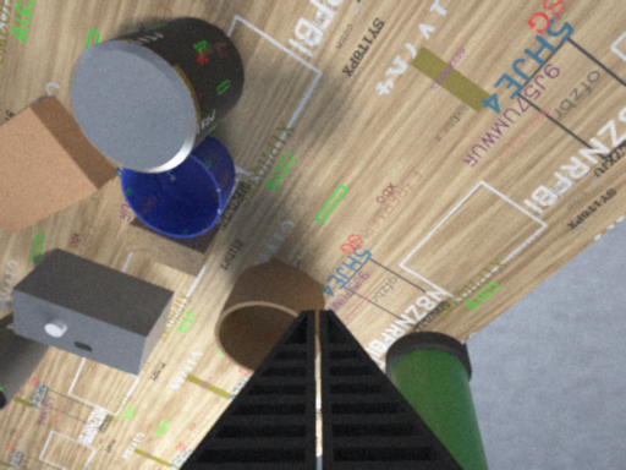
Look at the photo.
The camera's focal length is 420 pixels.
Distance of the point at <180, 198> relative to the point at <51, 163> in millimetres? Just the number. 105
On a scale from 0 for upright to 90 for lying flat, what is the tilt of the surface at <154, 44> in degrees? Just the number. 0
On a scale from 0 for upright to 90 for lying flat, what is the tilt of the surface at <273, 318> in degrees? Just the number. 90
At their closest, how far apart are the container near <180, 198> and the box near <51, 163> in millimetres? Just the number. 34
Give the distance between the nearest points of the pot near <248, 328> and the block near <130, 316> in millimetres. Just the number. 64
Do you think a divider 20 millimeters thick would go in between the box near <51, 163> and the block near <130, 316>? Yes
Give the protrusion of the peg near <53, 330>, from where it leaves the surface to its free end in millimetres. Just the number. 8
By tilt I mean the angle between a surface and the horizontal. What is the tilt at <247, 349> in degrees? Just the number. 89
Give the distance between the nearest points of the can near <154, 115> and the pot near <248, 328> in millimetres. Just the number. 147
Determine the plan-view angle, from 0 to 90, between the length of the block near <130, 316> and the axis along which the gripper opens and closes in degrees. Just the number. 22
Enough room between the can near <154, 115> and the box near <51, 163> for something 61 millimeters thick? Yes
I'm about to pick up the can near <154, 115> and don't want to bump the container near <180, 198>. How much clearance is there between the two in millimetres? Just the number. 7
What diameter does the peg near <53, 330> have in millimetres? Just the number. 16
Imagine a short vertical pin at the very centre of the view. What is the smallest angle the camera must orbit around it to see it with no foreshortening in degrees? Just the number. 56
